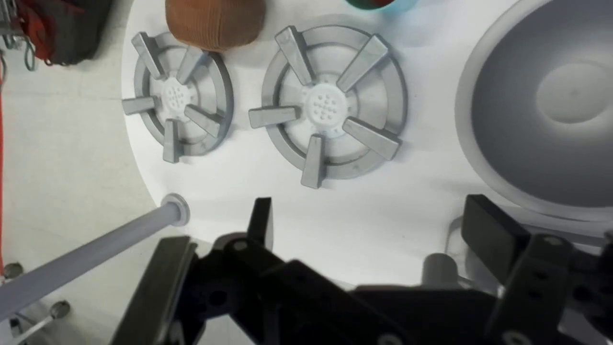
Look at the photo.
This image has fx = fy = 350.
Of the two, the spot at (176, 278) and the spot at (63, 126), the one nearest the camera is the spot at (176, 278).
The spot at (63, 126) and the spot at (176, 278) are 1545mm apart.
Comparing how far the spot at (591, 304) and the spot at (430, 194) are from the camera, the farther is the spot at (430, 194).
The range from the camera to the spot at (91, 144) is 1300mm.
